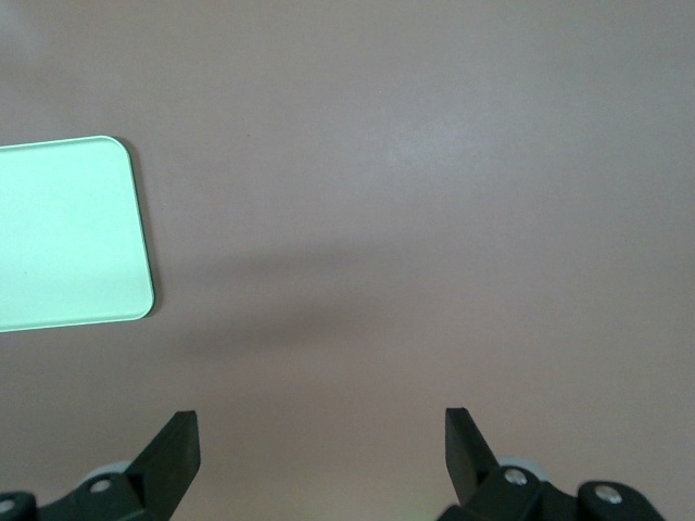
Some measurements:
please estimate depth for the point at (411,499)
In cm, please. 66.4 centimetres
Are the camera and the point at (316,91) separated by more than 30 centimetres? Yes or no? yes
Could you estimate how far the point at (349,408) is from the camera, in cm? 64.2 centimetres
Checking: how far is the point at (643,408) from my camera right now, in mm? 628 millimetres
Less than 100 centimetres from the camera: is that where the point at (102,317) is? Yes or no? yes
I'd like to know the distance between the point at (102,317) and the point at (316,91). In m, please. 0.457 metres
